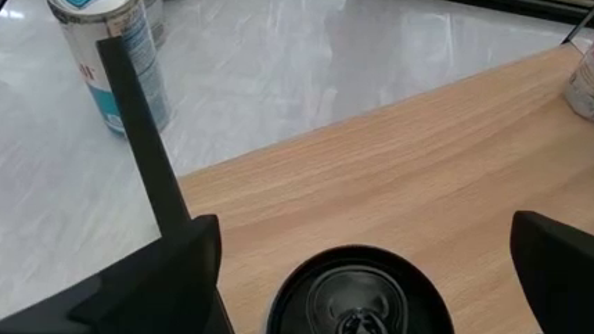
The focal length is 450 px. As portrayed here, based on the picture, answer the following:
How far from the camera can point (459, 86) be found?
1.239 feet

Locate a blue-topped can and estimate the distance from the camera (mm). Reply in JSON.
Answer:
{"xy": [92, 15], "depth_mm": 258}

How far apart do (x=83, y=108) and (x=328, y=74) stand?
0.716ft

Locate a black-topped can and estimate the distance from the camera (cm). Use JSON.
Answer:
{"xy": [357, 323], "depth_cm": 12.9}

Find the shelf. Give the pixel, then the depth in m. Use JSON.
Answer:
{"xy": [436, 205], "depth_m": 0.326}

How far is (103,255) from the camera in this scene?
1.087ft

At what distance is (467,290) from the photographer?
0.977 ft

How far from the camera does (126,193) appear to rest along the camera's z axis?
1.163 feet

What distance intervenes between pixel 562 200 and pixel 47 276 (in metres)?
0.39

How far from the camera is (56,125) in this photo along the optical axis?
1.234ft

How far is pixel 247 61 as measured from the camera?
42.7 cm

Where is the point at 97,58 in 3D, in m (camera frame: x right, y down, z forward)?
(-0.124, -0.067, 0.285)

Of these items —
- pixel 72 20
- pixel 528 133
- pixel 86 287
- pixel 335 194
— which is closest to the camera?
pixel 86 287

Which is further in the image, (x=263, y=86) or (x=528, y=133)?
(x=263, y=86)

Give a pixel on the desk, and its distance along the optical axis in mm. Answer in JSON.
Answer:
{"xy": [6, 205], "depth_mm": 341}

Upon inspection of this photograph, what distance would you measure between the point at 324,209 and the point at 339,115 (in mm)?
123

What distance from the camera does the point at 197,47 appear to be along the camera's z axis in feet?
1.41

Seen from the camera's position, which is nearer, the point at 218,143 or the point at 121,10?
the point at 121,10

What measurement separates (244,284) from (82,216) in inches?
5.69

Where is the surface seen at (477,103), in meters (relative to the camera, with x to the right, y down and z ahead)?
(0.154, -0.054, 0.372)

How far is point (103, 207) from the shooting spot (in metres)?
0.35
